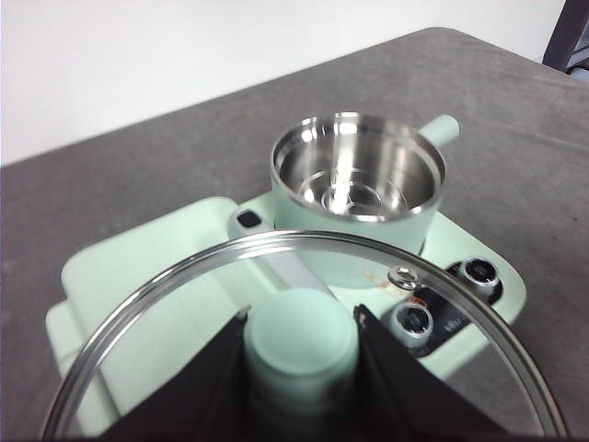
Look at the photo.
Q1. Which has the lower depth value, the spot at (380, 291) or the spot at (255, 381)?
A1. spot at (255, 381)

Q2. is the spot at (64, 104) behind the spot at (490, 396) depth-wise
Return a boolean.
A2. True

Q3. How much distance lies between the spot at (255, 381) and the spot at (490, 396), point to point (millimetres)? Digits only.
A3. 342

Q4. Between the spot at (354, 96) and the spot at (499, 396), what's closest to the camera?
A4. spot at (499, 396)

